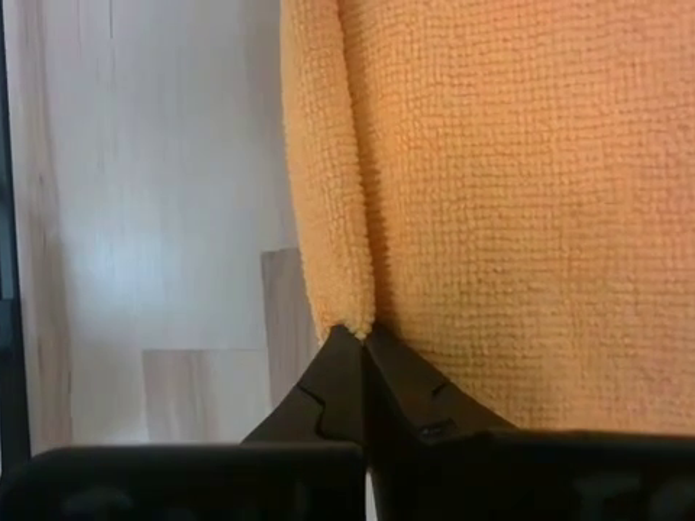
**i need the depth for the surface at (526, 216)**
9.8 centimetres

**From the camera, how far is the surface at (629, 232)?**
9.4 centimetres

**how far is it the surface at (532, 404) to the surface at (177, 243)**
9.1 centimetres

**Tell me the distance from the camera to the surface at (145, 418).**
12.4 centimetres

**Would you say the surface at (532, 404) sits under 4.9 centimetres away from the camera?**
no

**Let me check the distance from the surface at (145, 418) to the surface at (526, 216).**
10.9 centimetres

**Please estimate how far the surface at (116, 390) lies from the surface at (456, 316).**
9.5 centimetres

